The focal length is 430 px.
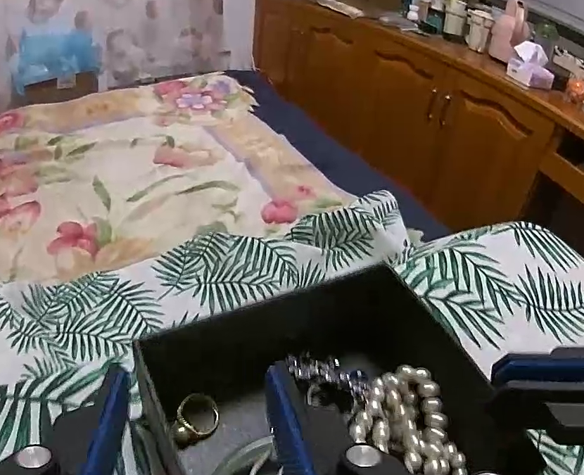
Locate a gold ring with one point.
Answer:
[195,413]

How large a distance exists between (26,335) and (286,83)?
1783 millimetres

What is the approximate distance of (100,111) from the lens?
41.67 inches

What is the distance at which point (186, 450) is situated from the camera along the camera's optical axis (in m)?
0.172

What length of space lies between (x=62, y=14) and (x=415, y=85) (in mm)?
1423

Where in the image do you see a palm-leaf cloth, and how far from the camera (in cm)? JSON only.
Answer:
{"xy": [32, 350], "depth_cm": 40.8}

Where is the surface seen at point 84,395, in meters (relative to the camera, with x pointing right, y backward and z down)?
(-0.099, -0.182, 0.077)

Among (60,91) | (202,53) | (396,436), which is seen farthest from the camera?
(202,53)

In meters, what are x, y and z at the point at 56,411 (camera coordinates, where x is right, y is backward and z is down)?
(-0.110, -0.172, 0.083)

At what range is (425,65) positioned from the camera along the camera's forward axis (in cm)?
132.6

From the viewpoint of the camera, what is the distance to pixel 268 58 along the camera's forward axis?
202.5cm

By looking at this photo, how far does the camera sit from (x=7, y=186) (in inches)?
30.25

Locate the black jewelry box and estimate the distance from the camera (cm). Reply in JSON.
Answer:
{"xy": [312, 308], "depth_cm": 19.5}

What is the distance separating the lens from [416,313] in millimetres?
197

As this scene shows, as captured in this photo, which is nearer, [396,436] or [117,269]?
[396,436]

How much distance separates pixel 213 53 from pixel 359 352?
1.989 metres

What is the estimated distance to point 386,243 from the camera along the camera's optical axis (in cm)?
65.1

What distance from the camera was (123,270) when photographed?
0.590 meters

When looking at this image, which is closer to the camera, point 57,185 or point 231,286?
point 231,286

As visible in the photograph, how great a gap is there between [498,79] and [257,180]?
81.5 cm
